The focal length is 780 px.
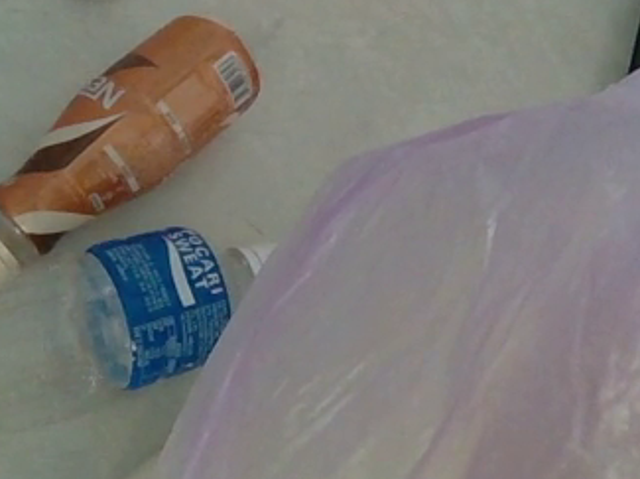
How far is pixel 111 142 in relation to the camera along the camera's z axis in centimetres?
33.9

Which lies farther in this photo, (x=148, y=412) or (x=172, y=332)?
(x=148, y=412)

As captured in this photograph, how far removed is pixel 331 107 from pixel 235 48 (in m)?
0.109

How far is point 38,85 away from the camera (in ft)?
1.264

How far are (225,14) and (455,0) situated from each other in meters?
0.182

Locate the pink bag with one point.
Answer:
(471, 373)

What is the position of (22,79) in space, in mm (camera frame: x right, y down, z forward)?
(-150, -81, 383)

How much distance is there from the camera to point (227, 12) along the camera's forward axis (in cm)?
45.2

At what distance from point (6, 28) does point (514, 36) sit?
0.351 meters

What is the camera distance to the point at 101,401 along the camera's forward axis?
35.3cm

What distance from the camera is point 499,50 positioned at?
21.52 inches

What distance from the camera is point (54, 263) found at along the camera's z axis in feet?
1.187

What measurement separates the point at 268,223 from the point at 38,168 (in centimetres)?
13.0

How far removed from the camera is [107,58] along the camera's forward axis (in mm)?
407

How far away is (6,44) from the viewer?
0.385 metres

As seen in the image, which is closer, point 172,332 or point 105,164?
point 172,332

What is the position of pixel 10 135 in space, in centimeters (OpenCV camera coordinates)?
(-15.1, -5.1, 37.1)
